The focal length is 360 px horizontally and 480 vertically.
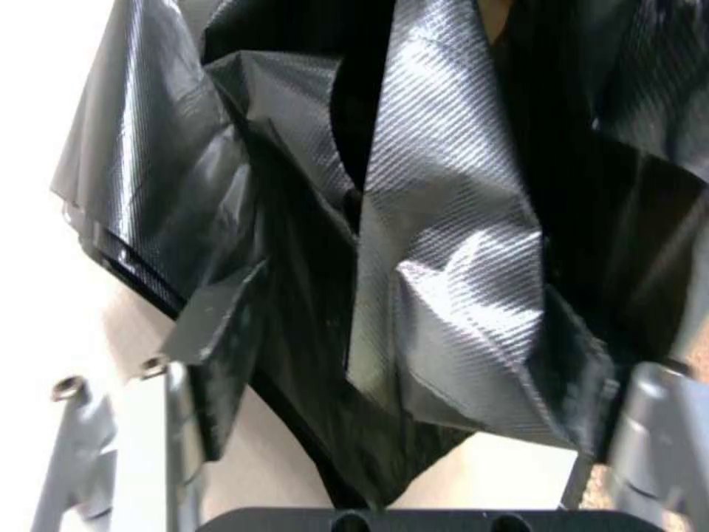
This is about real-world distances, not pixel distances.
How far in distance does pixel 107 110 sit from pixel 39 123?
0.346ft

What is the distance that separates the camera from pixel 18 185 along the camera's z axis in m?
0.182

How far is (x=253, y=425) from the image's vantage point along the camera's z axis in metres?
0.260

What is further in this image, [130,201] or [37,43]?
[37,43]

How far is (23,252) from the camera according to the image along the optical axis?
7.27 inches

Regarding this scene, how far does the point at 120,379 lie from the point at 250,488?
109 mm

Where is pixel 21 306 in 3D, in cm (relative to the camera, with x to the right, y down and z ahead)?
(-17.2, 1.5, 18.5)

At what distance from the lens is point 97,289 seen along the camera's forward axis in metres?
0.205

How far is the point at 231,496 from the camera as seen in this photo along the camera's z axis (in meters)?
0.255

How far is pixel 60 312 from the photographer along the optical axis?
0.639ft

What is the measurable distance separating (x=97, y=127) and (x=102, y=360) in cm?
12.9

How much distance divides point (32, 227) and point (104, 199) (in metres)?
0.110

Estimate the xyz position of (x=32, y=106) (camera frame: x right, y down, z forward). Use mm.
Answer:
(-166, -61, 184)

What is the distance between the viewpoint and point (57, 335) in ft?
0.638

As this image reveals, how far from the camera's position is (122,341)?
0.213 metres

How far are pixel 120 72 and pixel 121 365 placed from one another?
5.64 inches

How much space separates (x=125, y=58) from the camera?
0.121m

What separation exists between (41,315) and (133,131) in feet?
0.418

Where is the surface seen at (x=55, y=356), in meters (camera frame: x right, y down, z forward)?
(-0.162, 0.037, 0.194)
